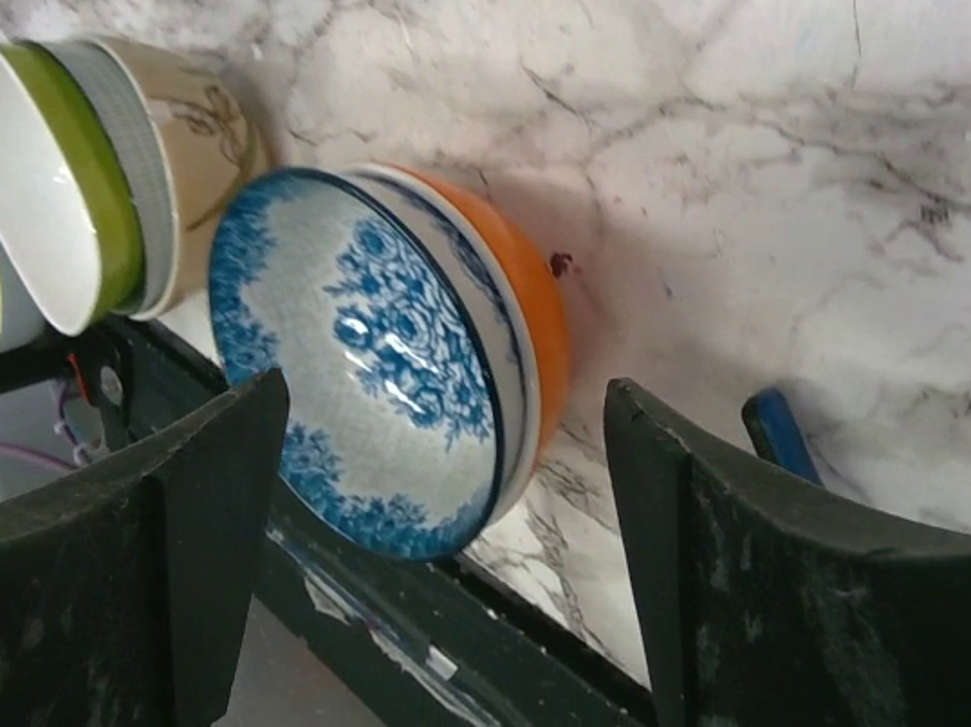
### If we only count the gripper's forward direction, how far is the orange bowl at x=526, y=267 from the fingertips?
4.8 cm

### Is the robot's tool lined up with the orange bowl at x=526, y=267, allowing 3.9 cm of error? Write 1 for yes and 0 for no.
1

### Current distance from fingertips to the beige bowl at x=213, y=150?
17.0 cm

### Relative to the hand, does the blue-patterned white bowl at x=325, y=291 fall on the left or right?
left

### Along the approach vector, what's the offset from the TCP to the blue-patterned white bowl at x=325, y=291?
8.0 cm

